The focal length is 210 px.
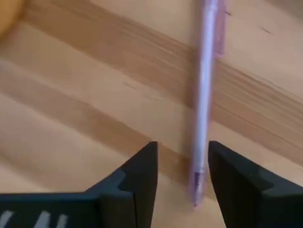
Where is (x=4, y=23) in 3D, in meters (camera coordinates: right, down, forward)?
(-0.088, -0.054, 0.128)

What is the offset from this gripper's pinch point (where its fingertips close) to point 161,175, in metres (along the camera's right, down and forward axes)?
(-0.012, 0.020, 0.022)

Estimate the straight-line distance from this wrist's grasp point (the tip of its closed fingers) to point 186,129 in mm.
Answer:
19

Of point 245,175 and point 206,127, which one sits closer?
point 245,175

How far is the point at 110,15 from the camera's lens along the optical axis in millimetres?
123

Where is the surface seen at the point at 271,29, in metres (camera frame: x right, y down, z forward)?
(0.070, -0.050, 0.114)

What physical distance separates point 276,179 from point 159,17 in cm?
10.3

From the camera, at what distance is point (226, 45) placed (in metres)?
0.117

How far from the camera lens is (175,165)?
0.418 feet

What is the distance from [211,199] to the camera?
0.418 ft

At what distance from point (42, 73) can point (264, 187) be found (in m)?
0.132

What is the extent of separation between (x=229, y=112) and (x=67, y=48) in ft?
0.345

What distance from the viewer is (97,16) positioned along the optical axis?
123 millimetres

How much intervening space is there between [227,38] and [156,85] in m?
0.050

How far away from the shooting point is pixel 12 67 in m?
0.131

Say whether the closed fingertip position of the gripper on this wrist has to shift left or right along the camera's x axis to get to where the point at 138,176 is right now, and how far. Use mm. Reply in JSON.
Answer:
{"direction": "left", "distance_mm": 22}

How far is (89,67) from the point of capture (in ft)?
0.417

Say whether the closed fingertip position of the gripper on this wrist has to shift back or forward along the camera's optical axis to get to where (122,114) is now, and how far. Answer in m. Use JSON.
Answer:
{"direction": "forward", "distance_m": 0.020}

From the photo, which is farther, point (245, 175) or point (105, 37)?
point (105, 37)

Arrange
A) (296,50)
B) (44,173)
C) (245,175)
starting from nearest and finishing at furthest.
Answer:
(245,175), (296,50), (44,173)

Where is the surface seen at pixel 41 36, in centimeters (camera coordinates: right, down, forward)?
(-6.6, -4.7, 12.7)

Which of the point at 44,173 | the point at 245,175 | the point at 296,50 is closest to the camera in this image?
the point at 245,175

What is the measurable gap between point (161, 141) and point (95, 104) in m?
0.047

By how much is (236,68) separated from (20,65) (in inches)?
5.19

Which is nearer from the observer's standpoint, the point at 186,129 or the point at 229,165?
the point at 229,165

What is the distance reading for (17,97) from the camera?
133 millimetres

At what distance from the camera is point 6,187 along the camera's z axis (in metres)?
0.140
